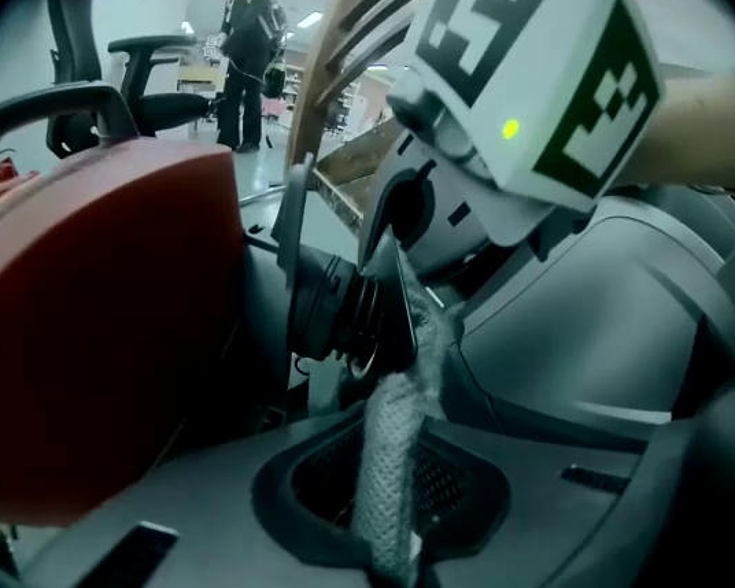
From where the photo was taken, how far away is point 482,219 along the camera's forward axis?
0.081 m

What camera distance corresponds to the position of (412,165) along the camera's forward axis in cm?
11.5

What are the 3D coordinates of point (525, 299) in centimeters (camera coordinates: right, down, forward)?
(29.6, 0.6, 33.2)

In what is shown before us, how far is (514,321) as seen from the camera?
348 mm

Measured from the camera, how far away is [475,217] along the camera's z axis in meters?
0.085

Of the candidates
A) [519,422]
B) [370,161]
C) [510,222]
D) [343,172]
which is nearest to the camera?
[510,222]

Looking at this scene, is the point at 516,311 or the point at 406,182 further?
the point at 516,311

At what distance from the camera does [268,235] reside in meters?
0.097

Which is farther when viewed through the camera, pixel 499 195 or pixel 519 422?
pixel 519 422

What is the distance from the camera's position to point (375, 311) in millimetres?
109

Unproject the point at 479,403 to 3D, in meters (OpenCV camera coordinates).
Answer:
(0.246, 0.239, 0.384)

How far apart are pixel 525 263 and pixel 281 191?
1169 millimetres

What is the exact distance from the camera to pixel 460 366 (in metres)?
0.449

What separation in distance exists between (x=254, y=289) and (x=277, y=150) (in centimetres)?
222.2

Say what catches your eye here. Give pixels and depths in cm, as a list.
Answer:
- inlet (342, 317): 10.5 cm

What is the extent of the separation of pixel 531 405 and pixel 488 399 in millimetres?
93

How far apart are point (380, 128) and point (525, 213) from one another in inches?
35.05

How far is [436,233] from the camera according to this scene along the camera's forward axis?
0.342 feet
